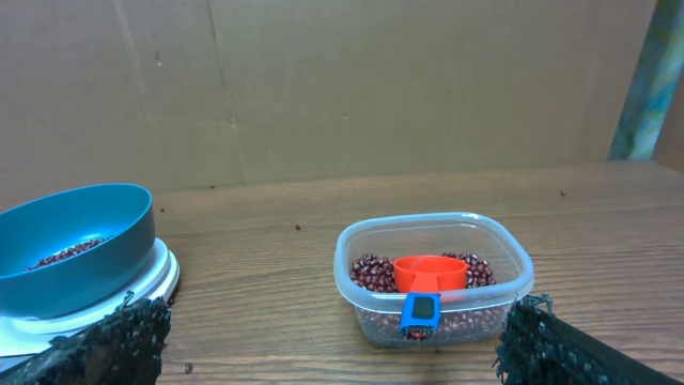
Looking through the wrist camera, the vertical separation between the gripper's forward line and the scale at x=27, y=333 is 171 millimetres down.
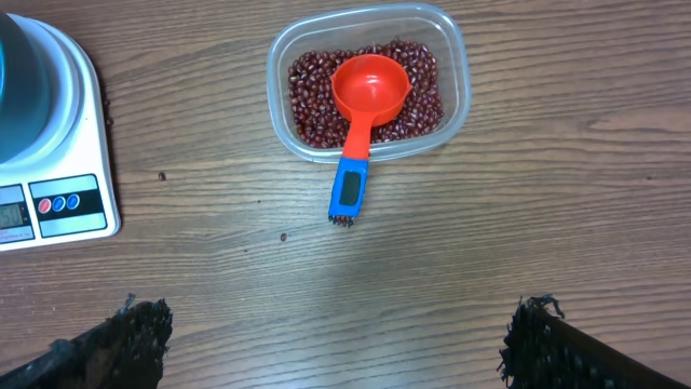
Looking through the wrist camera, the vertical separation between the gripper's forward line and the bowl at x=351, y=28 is 75 millimetres up.
